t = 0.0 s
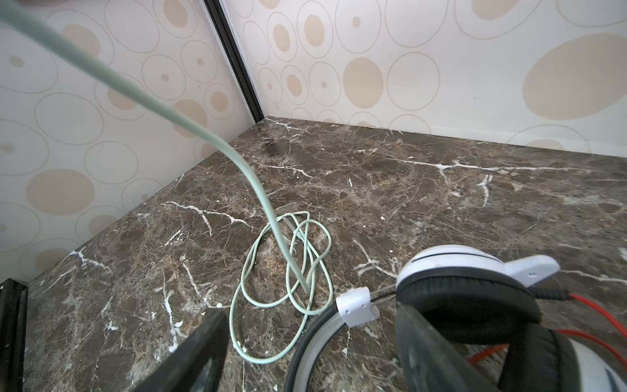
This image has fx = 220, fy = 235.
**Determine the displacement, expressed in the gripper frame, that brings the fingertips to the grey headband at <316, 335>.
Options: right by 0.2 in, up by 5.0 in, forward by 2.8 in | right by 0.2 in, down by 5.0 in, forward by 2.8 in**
right by 0.2 in, down by 5.0 in, forward by 2.8 in

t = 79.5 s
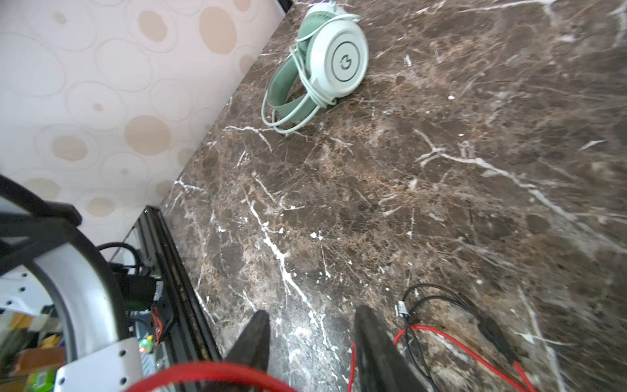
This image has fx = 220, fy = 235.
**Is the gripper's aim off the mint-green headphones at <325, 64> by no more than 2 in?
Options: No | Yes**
No

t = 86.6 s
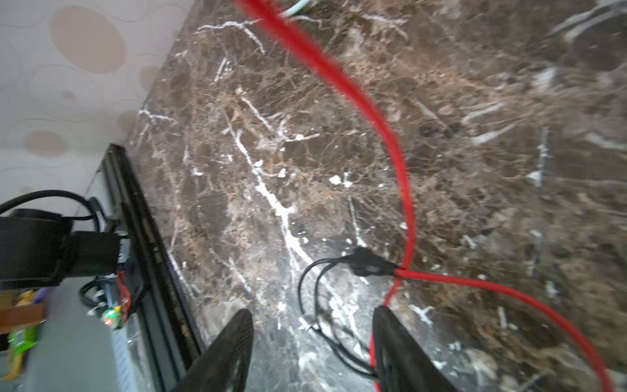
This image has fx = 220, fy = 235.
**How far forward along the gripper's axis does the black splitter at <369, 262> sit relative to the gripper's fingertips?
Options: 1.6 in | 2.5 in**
2.5 in

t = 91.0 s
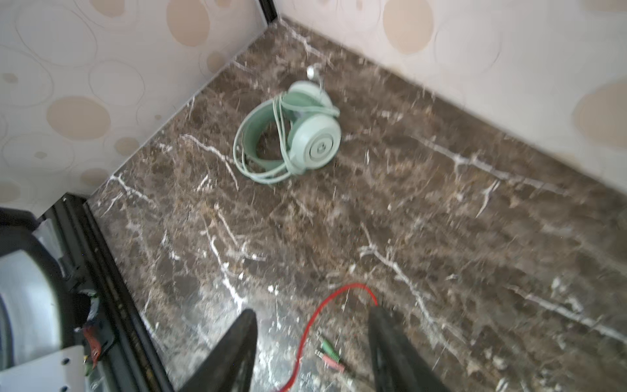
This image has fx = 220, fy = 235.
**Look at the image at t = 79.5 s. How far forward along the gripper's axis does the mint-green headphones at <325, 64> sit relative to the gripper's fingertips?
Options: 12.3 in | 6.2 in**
12.3 in

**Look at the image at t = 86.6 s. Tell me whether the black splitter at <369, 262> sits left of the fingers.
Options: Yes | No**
No

